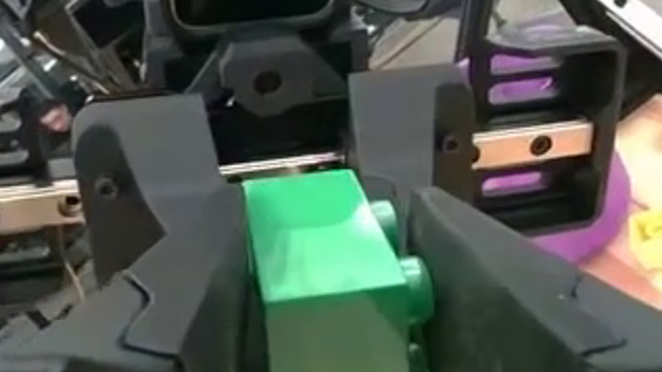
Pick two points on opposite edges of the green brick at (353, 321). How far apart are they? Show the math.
Actual size ≈ 1.8 cm
Edges: (269, 332), (407, 315)
Size in pixels = √((407 − 269)² + (332 − 315)²) = 139 px
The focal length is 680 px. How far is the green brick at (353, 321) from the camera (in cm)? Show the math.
Distance from the camera = focal length × actual size ÷ size in pixels = 680 × 1.8 ÷ 139 = 8.8 cm
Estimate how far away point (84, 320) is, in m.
0.064
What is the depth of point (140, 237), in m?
0.154
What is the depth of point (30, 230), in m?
0.175
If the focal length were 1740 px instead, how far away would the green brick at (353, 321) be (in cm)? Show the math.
Distance from the camera = focal length × actual size ÷ size in pixels = 1740 × 1.8 ÷ 139 = 22.5 cm
